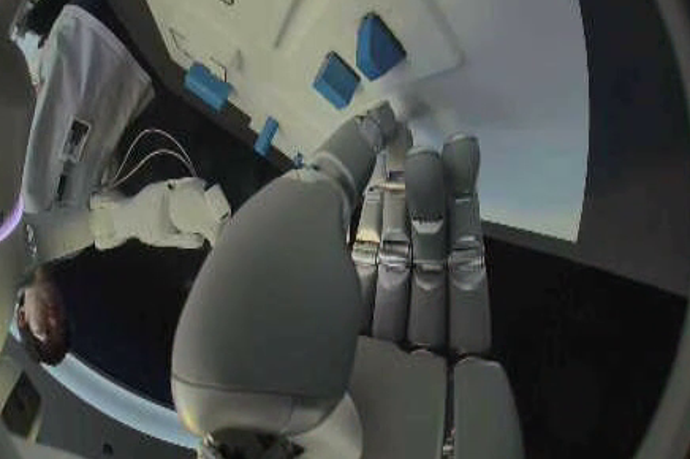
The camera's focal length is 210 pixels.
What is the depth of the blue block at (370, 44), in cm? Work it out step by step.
True size ≈ 1.9 cm
Opposite edges: (358, 29), (390, 68)
Size in the image = √((390 − 358)² + (68 − 29)²) = 50 px
Distance = focal length × true size / size in the image = 210 × 1.9 / 50 = 8.0 cm
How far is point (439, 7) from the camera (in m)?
0.063
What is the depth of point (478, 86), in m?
0.082
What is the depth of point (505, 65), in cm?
6.5
